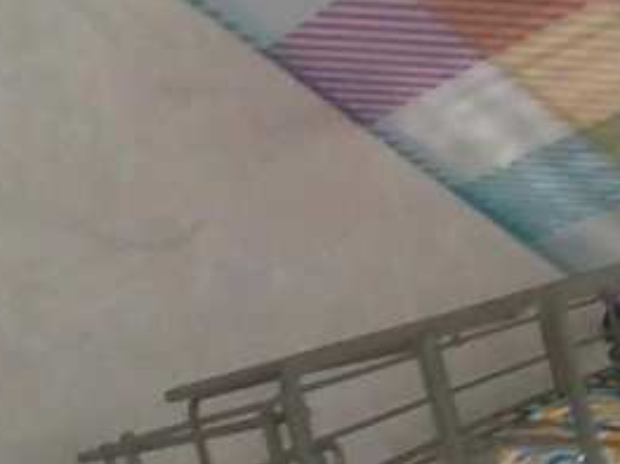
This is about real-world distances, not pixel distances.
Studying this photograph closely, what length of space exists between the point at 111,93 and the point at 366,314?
18.4cm

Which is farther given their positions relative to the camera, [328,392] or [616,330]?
[616,330]

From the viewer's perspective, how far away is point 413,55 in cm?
54.0

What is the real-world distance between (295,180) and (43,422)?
20.5 cm

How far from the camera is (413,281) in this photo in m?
0.560

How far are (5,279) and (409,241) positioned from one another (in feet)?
0.870

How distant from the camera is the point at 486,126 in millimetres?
587

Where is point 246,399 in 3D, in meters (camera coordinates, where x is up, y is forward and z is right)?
(-0.082, 0.446, -0.031)

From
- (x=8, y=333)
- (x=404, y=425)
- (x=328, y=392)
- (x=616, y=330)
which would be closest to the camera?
(x=8, y=333)

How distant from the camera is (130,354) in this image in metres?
0.408

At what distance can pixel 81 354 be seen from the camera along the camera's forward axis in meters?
0.392

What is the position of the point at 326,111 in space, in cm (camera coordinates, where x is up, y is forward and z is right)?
(6.9, 55.2, 1.0)

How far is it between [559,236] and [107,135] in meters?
0.377

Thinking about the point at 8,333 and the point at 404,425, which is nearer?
the point at 8,333

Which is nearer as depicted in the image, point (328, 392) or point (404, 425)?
point (328, 392)

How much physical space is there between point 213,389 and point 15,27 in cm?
18.2

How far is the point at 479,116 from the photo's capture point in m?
0.582

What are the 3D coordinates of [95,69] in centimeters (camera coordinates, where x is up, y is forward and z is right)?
(7.5, 44.4, -10.0)

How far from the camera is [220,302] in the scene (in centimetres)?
45.3

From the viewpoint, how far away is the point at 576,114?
56.9cm

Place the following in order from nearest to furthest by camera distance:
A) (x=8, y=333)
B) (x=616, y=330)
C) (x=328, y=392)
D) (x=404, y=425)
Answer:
(x=8, y=333) < (x=328, y=392) < (x=404, y=425) < (x=616, y=330)

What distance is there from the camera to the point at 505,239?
2.112 feet

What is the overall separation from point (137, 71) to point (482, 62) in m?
0.198
